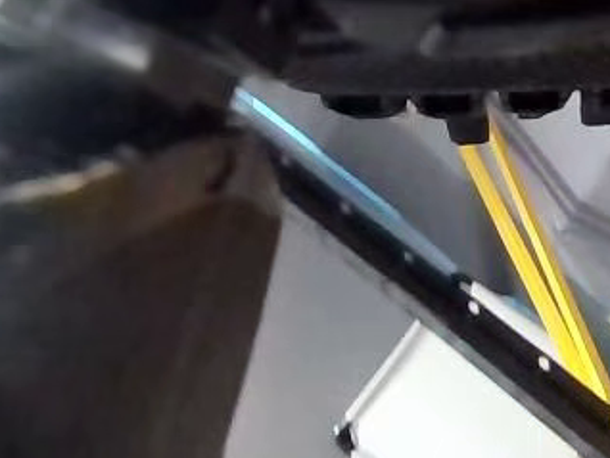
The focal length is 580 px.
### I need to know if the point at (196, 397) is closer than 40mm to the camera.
No

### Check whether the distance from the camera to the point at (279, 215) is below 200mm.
Yes

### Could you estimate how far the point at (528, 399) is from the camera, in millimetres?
About 425mm

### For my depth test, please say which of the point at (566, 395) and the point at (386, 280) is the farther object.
The point at (386, 280)

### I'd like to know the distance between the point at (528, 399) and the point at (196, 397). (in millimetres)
About 420mm

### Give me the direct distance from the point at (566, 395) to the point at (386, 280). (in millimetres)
About 173mm

